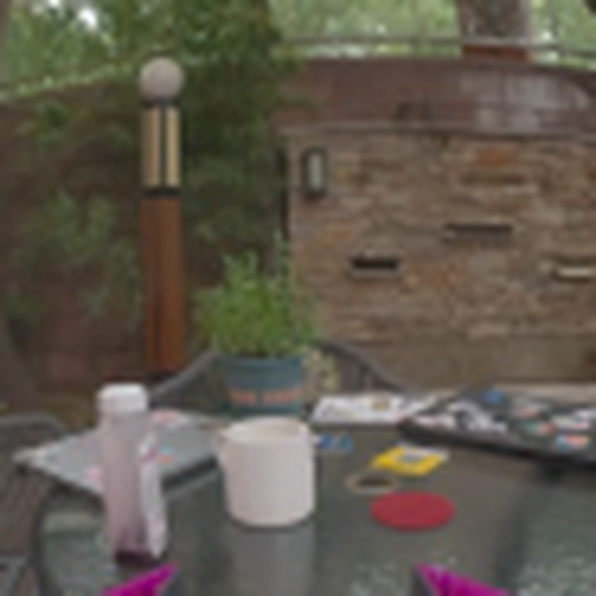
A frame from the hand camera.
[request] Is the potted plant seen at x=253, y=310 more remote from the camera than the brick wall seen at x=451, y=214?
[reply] no
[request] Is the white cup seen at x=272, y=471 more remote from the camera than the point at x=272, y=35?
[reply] no
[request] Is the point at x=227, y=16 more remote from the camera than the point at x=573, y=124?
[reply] no
